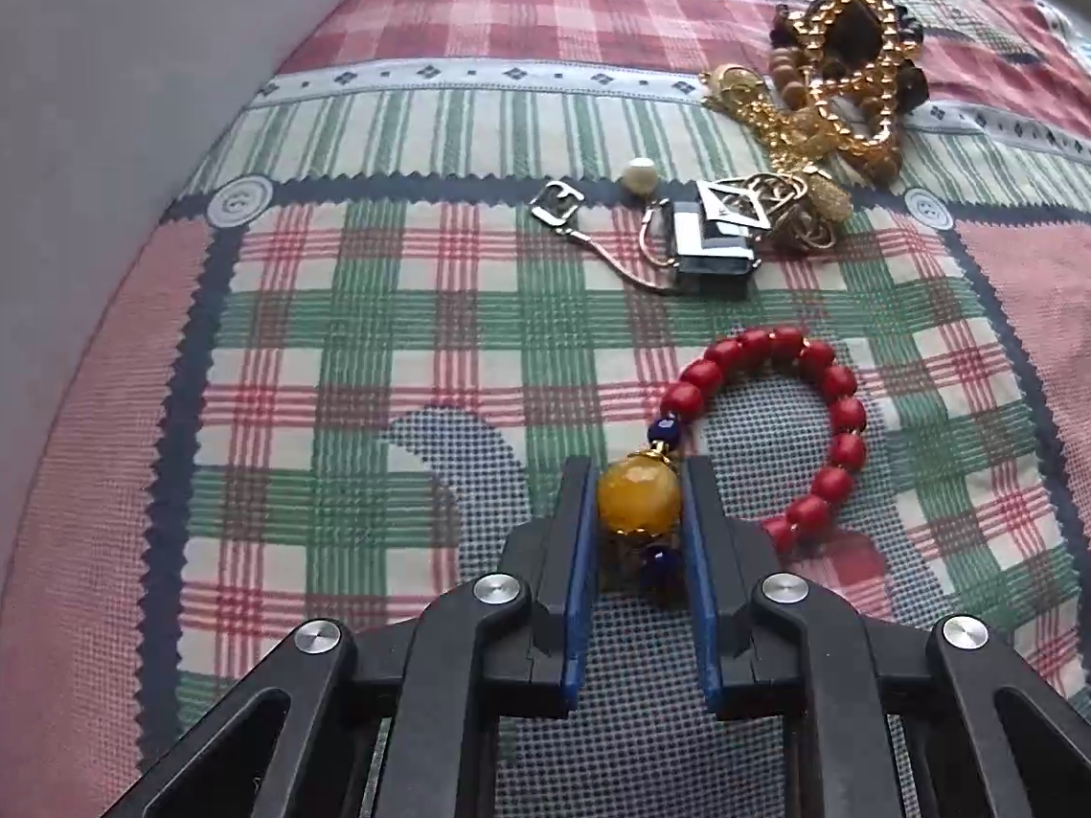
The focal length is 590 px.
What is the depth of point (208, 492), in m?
0.105
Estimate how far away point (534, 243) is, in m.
0.162
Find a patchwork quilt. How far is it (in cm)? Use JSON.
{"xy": [316, 410], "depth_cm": 12.3}
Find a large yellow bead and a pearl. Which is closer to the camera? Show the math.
Large yellow bead: at (636, 492), depth ≈ 10.8 cm
Pearl: at (641, 176), depth ≈ 17.4 cm
Compare the depths: 10.8 < 17.4
Closer: large yellow bead
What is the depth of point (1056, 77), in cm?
33.0
